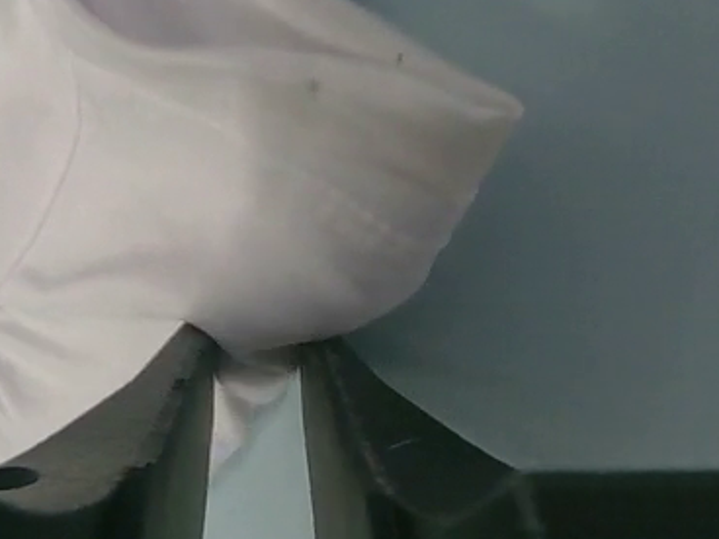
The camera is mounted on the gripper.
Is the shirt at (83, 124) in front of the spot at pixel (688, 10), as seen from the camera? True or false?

false

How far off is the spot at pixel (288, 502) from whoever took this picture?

I'd estimate 16 cm.

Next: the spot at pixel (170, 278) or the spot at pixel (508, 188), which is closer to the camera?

That would be the spot at pixel (508, 188).

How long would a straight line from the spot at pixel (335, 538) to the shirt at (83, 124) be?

It comes to 10 cm.

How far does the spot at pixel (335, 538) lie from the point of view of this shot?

Maybe 10 cm.

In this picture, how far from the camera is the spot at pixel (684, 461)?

The depth is 11 cm.

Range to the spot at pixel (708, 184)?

10 cm.

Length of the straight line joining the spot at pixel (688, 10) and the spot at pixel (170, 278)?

That's roughly 10 cm.

